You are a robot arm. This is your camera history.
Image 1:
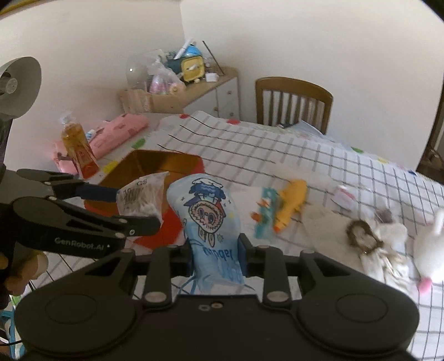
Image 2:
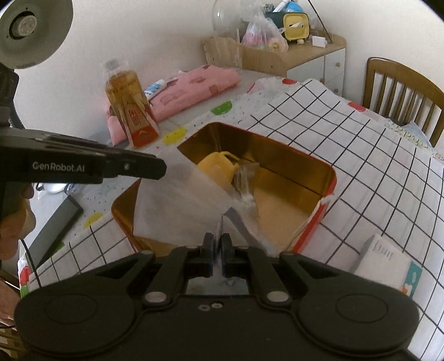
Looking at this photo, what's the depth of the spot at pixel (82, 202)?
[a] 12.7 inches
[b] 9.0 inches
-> a
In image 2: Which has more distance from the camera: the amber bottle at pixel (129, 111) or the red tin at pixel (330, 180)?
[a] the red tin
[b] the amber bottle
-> b
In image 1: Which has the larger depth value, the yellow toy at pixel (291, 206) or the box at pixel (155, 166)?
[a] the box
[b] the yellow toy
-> a
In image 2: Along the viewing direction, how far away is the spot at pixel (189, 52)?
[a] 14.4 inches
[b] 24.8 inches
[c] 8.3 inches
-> b
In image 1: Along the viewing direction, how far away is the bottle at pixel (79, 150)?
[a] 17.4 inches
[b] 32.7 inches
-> a
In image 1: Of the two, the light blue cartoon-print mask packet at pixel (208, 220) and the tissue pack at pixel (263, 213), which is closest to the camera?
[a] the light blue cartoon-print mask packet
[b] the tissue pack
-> a
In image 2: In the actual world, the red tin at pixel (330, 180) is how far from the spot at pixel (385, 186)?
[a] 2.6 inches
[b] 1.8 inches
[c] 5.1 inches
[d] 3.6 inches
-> c
